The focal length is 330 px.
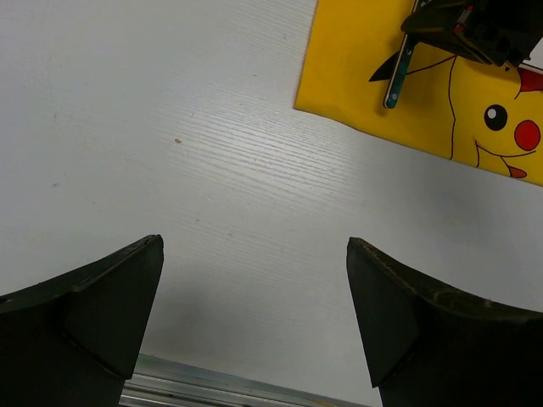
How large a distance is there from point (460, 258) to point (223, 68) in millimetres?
322

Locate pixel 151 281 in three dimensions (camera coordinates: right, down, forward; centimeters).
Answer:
(-4.7, 3.1, 13.7)

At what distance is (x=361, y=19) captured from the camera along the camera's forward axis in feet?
1.141

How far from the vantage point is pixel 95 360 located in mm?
93

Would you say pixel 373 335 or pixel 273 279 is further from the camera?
pixel 273 279

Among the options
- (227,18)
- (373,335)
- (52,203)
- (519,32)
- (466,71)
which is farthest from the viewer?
(466,71)

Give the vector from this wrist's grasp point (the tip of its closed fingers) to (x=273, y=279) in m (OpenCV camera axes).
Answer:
(0.014, 0.056, 0.186)

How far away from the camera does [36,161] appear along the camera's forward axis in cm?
30.9

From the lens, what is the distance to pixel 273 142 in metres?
0.337

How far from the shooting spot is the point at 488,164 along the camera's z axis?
363 mm

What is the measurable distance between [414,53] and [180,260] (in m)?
0.327

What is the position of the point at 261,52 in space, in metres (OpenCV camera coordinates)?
(-0.003, -0.157, 0.336)

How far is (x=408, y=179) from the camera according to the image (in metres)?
0.354

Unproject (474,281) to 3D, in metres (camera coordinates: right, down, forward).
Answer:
(0.230, 0.083, 0.362)

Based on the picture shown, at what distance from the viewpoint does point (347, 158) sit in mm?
346

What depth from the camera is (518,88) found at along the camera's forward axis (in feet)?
1.210

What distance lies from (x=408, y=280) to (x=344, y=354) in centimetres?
28.7

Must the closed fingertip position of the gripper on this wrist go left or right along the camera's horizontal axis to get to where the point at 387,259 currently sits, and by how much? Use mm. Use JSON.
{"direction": "right", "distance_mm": 46}

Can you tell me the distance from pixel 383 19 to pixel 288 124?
0.154 m

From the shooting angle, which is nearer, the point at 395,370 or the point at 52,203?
the point at 395,370

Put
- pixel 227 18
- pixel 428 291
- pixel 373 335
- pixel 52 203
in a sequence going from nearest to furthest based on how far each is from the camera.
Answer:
pixel 428 291 → pixel 373 335 → pixel 52 203 → pixel 227 18

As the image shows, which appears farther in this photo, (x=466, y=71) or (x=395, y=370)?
(x=466, y=71)

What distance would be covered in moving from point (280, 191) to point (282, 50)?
144 mm

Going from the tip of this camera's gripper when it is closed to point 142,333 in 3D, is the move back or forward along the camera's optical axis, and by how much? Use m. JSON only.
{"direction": "back", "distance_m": 0.022}

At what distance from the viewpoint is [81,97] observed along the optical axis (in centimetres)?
31.5

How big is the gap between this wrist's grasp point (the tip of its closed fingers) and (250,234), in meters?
0.184

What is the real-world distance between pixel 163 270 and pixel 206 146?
0.128 m
